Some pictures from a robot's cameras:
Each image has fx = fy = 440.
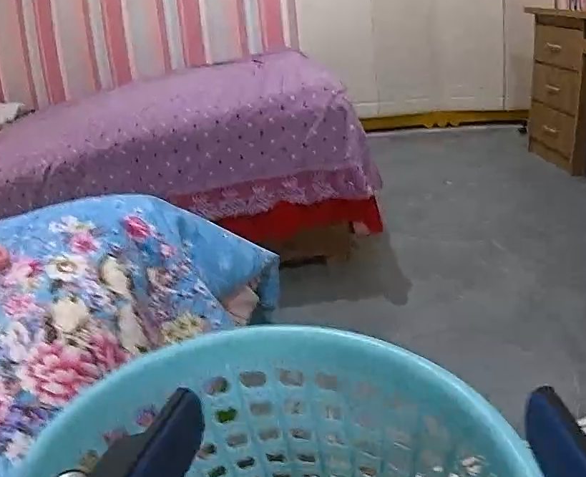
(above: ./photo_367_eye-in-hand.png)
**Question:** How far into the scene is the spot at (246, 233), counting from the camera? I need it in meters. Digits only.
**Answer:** 1.12

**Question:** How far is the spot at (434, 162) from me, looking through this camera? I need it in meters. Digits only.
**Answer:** 1.92

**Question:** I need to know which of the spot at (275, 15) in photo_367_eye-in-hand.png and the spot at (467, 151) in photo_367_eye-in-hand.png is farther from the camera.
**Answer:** spot at (275, 15) in photo_367_eye-in-hand.png

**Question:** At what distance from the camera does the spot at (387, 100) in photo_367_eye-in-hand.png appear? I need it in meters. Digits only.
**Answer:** 2.36

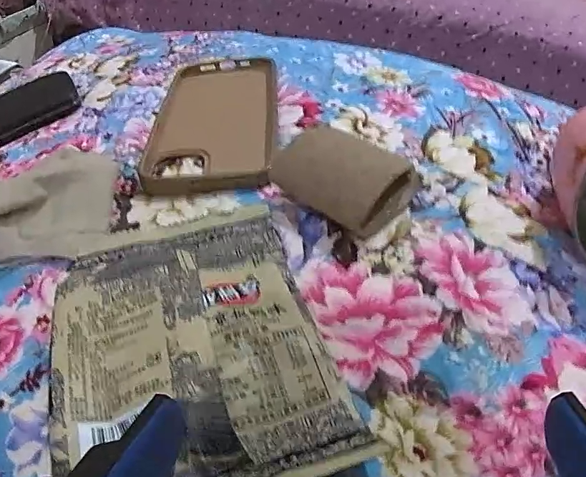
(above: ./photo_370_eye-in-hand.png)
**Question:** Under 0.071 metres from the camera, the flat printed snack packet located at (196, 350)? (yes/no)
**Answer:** No.

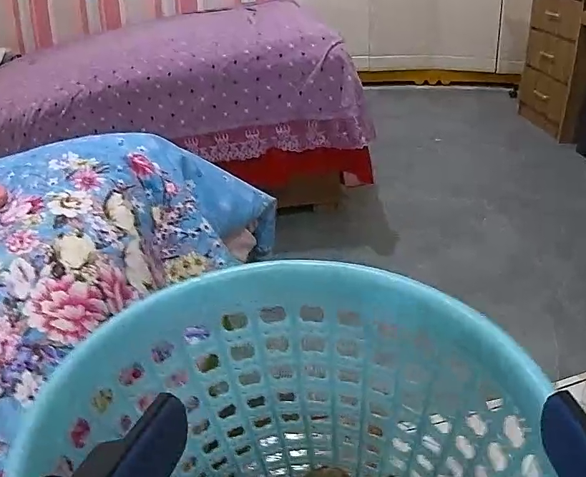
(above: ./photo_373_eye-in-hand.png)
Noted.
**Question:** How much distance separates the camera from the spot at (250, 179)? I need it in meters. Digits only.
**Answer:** 1.10

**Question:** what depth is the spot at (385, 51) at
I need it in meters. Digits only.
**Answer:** 2.28

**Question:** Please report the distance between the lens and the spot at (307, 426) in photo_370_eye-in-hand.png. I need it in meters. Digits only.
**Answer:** 0.12

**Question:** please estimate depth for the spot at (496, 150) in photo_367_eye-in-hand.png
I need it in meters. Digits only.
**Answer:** 2.01

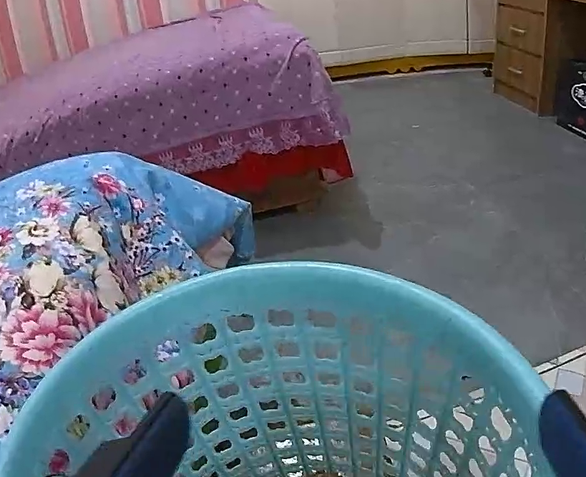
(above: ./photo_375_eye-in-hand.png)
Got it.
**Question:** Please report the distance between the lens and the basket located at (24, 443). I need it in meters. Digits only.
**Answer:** 0.17

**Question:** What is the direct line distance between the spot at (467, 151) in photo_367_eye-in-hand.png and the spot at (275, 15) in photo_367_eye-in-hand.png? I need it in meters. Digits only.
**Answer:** 1.57

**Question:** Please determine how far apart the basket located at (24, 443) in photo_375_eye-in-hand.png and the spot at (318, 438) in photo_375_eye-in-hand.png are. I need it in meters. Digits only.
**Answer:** 0.20

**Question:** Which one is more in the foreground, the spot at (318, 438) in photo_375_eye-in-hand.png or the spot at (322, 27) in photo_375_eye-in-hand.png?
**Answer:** spot at (318, 438) in photo_375_eye-in-hand.png

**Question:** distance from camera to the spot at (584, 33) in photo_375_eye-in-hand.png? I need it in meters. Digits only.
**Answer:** 1.43

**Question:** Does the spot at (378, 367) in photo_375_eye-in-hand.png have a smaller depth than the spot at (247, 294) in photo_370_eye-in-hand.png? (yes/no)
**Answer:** No.

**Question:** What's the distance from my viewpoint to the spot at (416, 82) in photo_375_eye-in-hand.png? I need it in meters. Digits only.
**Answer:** 2.23

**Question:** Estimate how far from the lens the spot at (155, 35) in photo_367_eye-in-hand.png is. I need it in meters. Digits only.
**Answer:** 2.65

